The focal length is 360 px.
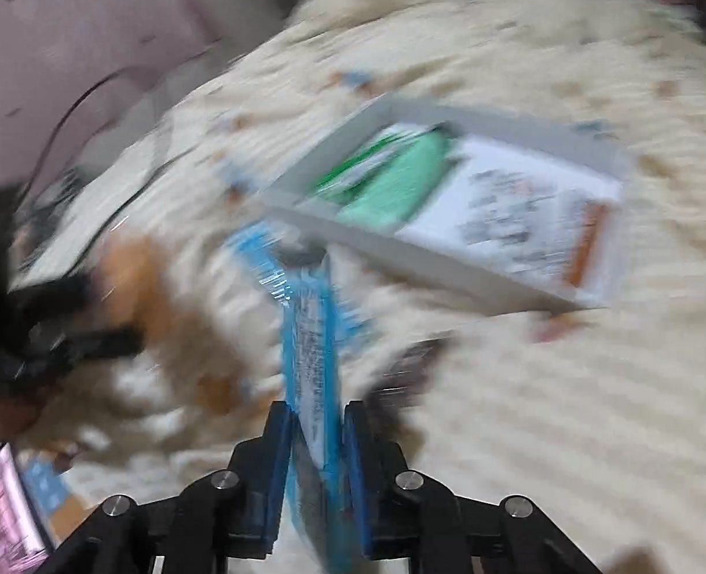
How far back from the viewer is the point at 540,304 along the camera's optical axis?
0.577ft

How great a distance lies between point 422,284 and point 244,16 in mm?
2000

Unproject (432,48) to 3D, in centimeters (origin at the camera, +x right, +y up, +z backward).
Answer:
(11.6, 32.5, -40.1)

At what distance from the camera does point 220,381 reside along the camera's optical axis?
219 mm

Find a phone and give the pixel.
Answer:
(5,515)

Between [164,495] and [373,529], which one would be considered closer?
[373,529]

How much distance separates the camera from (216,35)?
55.18 inches

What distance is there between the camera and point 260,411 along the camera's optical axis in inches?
8.73

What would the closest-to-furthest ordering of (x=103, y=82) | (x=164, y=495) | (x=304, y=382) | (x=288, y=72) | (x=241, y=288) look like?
(x=304, y=382), (x=164, y=495), (x=241, y=288), (x=288, y=72), (x=103, y=82)

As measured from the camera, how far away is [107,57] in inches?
40.89

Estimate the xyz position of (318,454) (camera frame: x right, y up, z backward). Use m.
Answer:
(-0.010, -0.050, -0.098)

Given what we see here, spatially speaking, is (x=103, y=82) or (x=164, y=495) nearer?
(x=164, y=495)

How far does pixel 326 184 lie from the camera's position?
1.013 feet

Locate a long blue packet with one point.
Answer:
[312,352]

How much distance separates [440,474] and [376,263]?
158mm

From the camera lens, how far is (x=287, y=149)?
0.334 m

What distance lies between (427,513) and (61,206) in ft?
2.895

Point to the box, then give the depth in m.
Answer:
(431, 265), 0.222 m

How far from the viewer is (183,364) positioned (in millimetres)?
215

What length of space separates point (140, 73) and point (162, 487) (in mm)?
1746
